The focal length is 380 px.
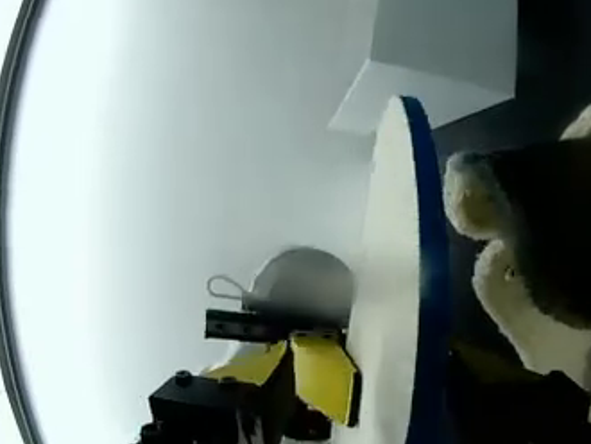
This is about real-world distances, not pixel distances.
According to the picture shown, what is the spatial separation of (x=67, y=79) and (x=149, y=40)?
46.9 centimetres

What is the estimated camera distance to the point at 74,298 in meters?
1.598

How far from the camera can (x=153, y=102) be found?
1491 millimetres

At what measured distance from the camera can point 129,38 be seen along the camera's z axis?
1.456 meters

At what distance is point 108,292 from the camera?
159.0cm

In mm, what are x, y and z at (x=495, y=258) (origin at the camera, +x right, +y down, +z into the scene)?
(80, 15, 138)

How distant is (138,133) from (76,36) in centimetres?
65.8

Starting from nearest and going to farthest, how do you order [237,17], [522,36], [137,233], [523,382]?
[523,382] < [522,36] < [237,17] < [137,233]

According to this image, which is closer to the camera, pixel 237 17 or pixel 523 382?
pixel 523 382

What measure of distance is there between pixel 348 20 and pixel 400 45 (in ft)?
1.353

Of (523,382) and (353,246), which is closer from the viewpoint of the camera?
(523,382)

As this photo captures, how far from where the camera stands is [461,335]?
35.0 cm

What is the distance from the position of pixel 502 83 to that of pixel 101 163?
5.379 ft

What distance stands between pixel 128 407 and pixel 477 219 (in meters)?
2.025

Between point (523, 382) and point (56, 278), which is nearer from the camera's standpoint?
point (523, 382)

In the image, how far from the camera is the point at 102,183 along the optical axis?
153.6 centimetres

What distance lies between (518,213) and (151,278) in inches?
65.68

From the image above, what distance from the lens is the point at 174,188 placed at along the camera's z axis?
1.534 m

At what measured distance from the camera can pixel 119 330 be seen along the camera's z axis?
1.603 metres

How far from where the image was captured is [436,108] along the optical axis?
383mm

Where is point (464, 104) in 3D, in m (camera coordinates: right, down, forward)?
(0.170, -0.122, 0.348)

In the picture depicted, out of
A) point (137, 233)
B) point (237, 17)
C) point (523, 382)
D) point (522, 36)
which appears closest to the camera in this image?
point (523, 382)

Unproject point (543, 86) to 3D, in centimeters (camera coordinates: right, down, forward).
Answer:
(19.4, -11.1, 24.1)
